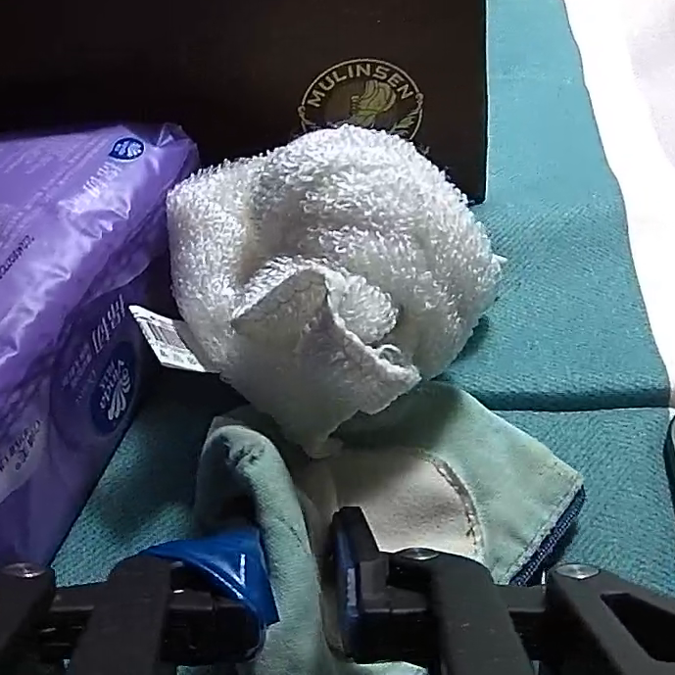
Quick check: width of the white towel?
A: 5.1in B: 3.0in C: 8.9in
B
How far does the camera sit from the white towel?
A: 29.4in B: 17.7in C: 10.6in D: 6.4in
D
